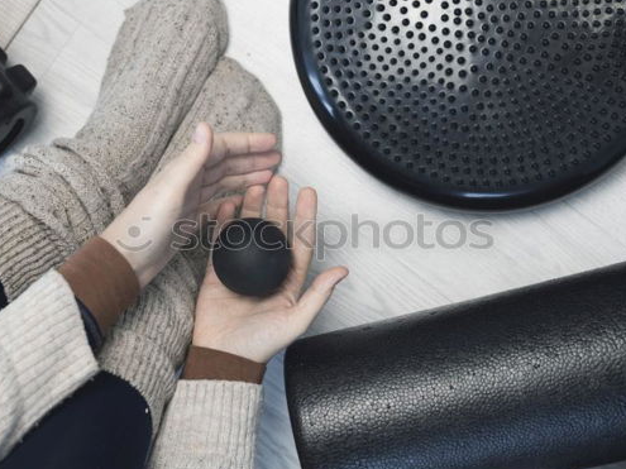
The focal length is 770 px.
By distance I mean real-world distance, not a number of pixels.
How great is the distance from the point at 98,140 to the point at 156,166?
0.07 m

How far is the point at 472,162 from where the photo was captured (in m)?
0.75

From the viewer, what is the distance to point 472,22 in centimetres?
73

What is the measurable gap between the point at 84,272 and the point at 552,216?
47 centimetres

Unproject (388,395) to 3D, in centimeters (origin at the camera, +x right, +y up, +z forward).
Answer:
(7, -14, 66)

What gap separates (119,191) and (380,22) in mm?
304

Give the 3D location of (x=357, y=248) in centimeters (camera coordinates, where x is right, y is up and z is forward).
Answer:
(5, -1, 81)

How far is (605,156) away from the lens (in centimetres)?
75

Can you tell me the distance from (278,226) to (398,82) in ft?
0.60

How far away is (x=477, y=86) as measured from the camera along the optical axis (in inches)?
28.9

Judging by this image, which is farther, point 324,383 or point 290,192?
point 290,192

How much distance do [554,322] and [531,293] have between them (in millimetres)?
37

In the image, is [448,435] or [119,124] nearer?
[448,435]

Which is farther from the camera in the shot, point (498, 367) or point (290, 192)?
point (290, 192)

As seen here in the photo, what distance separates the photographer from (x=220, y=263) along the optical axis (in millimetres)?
706

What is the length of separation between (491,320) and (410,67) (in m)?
0.25

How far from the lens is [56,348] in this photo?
2.03ft

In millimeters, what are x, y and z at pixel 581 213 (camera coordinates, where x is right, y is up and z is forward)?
(278, 22, 799)

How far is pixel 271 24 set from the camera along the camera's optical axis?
0.83 m

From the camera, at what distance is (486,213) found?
786mm

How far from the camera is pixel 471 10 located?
73 centimetres
